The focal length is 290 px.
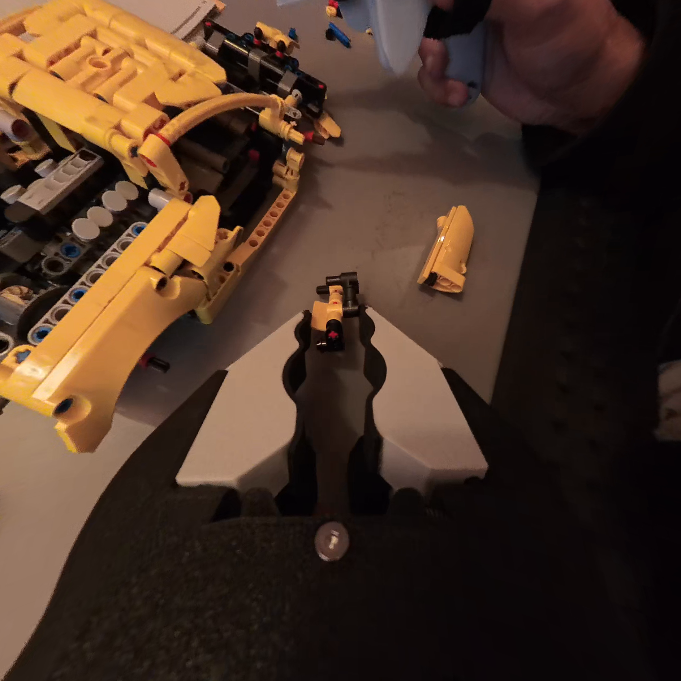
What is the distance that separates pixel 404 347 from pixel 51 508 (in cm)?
15.0

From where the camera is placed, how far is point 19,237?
10.8cm

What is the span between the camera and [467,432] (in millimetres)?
74

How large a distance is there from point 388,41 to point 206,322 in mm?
173

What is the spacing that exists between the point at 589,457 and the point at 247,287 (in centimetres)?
20.2

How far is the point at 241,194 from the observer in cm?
16.7

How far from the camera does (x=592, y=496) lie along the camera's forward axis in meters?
0.145

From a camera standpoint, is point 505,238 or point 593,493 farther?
point 505,238

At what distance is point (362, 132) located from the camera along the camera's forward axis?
22.0cm

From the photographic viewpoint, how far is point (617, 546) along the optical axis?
14.0cm

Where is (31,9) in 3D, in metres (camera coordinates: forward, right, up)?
(0.104, -0.112, 0.120)

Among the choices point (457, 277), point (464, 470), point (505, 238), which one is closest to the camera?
point (464, 470)

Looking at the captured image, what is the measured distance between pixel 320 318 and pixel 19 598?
15.1cm

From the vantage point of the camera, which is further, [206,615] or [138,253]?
[138,253]

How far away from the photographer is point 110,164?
118mm

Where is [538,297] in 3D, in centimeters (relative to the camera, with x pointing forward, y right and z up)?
(18.7, 12.7, 2.8)

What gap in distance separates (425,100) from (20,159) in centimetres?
27.9

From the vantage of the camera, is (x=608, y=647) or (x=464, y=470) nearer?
(x=608, y=647)

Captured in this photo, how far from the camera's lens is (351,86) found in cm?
23.3

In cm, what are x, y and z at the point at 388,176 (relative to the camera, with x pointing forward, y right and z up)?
(21.2, 3.5, 12.0)

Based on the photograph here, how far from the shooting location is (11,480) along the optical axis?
0.113 m

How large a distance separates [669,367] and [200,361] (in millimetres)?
300

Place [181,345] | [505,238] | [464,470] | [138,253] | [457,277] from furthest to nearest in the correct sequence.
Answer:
[505,238], [457,277], [181,345], [138,253], [464,470]
